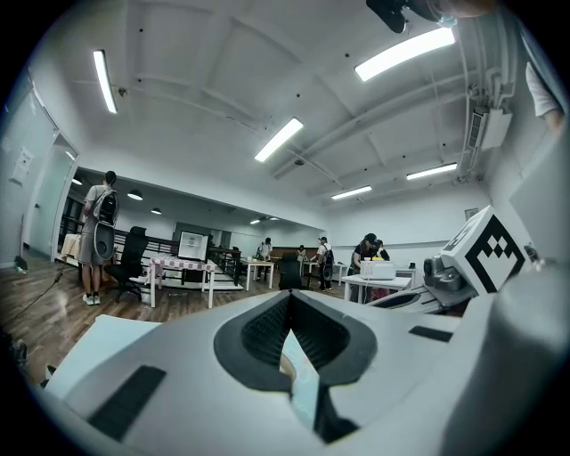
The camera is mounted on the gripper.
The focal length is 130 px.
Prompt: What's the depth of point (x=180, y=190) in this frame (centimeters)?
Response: Roughly 245.9cm from the viewpoint.

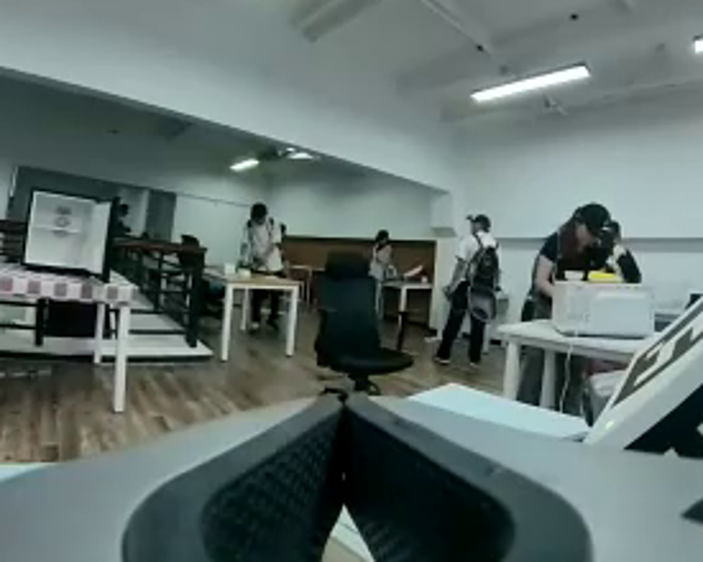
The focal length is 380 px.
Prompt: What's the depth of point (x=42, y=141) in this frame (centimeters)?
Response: Roughly 383.7cm from the viewpoint.

